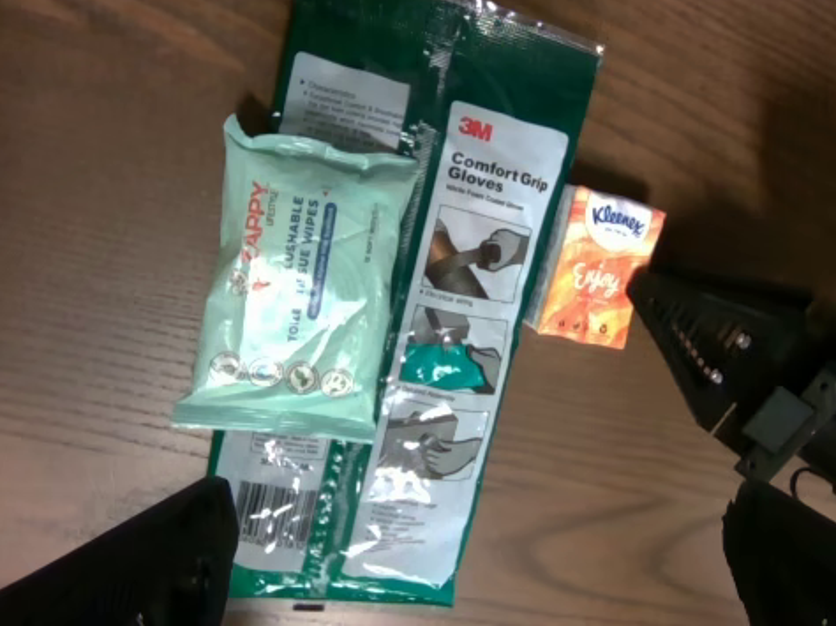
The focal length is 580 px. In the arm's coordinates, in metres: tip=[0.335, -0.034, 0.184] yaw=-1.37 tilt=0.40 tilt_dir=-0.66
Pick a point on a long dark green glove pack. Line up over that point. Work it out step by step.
Long dark green glove pack: pixel (440, 80)
Where the gripper would land: (362, 316)
Error right in the picture: about 0.037 m
Error up in the picture: about 0.101 m
Picture right, in the arm's axes = (cos(yaw), sin(yaw)) = (cos(-1.37), sin(-1.37)) = (0.199, -0.980)
Picture up, in the arm's axes = (-sin(yaw), cos(yaw)) = (0.980, 0.199)
Move = error right * picture right + error up * picture up = 0.037 * (0.199, -0.980) + 0.101 * (0.980, 0.199) = (0.106, -0.016) m
New position = tip + move = (0.335, -0.034) + (0.106, -0.016) = (0.441, -0.050) m
Distance to move = sqrt(0.106^2 + (-0.016)^2) = 0.107 m
Lined up before moving (within 0.02 m)? 0.107 >= 0.02, so no
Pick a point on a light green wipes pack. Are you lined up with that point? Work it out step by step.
Light green wipes pack: pixel (314, 200)
Where the gripper would land: (362, 316)
Error right in the picture: about -0.019 m
Error up in the picture: about 0.049 m
Picture right, in the arm's axes = (cos(yaw), sin(yaw)) = (cos(-1.37), sin(-1.37)) = (0.199, -0.980)
Picture up, in the arm's axes = (-sin(yaw), cos(yaw)) = (0.980, 0.199)
Move = error right * picture right + error up * picture up = -0.019 * (0.199, -0.980) + 0.049 * (0.980, 0.199) = (0.044, 0.028) m
New position = tip + move = (0.335, -0.034) + (0.044, 0.028) = (0.379, -0.006) m
Distance to move = sqrt(0.044^2 + 0.028^2) = 0.052 m
Lined up (within 0.02 m)? 0.052 >= 0.02, so no
